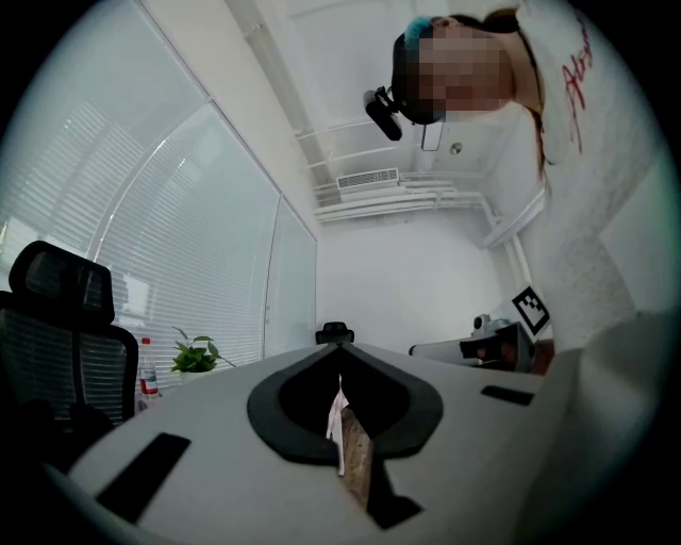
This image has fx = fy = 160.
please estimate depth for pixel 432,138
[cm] 132.0 cm
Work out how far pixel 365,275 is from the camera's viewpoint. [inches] 93.0 in
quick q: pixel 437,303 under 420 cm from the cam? yes
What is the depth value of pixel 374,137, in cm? 187.9 cm
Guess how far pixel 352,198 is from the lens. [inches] 90.7 in
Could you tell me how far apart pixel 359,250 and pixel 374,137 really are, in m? 1.718 m
